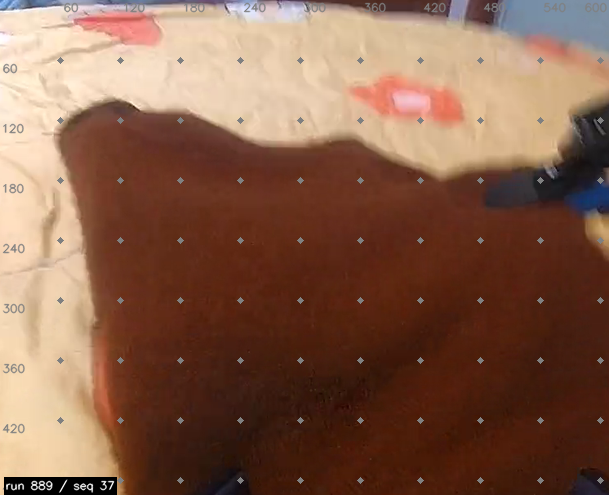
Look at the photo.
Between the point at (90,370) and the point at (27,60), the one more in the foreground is the point at (90,370).
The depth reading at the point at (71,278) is 10 in.
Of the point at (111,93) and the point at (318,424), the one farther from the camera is the point at (111,93).
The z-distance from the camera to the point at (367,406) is 6 in.
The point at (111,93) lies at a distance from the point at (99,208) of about 9 in.
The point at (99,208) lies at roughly 9 in from the camera.
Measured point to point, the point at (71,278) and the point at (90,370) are 2 in apart.
